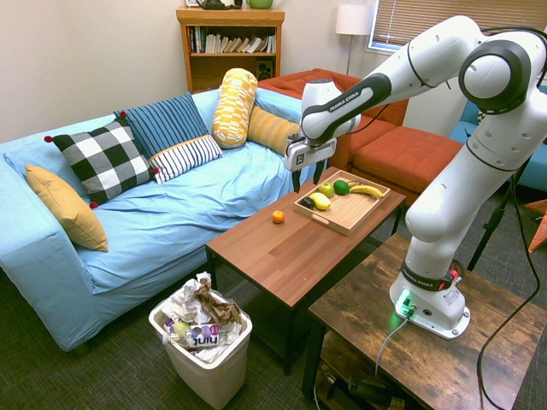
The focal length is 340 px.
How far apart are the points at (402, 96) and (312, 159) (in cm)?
36.7
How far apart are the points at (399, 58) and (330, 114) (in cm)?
19.0
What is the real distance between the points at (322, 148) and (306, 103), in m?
0.17
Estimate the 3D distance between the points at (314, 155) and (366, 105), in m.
0.32
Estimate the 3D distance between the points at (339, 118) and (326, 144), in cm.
27.2
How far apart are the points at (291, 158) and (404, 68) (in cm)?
39.6
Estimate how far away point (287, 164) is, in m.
1.02
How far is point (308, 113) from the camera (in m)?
0.86
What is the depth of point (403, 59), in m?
0.71
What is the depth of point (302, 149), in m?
1.01
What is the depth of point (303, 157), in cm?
103.4
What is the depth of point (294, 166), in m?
1.02
